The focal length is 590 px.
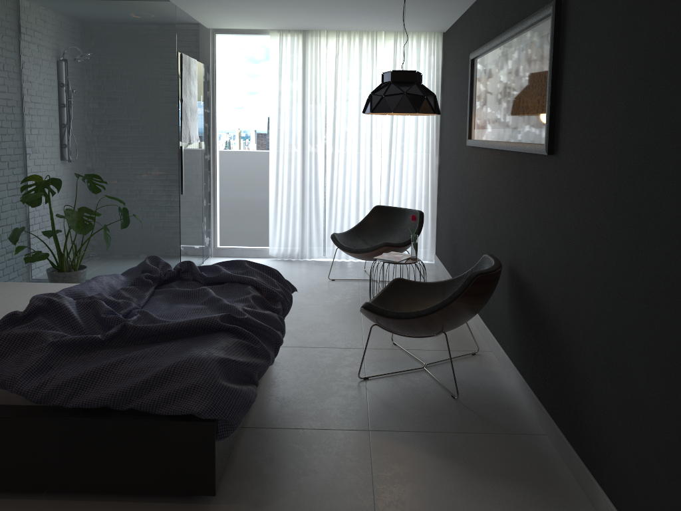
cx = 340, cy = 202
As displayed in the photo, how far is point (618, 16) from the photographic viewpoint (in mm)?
2170

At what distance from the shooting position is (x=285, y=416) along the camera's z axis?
296cm

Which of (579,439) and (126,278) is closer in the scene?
(579,439)

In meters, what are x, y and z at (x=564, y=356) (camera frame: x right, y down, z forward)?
(1.01, 0.69, 2.63)

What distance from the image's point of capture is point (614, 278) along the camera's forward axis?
217cm

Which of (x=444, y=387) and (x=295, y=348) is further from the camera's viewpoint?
(x=295, y=348)

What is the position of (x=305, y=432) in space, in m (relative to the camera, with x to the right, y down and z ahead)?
(-0.17, 1.10, 2.80)

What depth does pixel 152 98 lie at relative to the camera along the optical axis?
5.23 meters

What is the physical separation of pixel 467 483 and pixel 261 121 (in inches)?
188

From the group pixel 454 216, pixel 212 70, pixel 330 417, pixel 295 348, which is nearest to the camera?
pixel 330 417

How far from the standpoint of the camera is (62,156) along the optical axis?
5.31 m

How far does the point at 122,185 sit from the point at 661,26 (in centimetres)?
460

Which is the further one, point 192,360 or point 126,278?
point 126,278

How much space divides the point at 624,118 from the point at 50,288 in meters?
3.29

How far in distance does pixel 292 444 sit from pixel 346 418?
1.17 ft

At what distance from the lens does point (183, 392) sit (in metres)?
2.24

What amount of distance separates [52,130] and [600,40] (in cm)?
467

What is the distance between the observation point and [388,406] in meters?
3.09

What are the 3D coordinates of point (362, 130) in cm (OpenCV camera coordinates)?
(24, -79, 640)

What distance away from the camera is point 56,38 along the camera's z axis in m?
5.18

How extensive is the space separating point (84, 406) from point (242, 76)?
472cm

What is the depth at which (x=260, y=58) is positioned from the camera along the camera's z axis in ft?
21.0

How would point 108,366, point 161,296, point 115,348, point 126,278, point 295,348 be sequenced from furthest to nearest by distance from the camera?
point 295,348, point 126,278, point 161,296, point 115,348, point 108,366
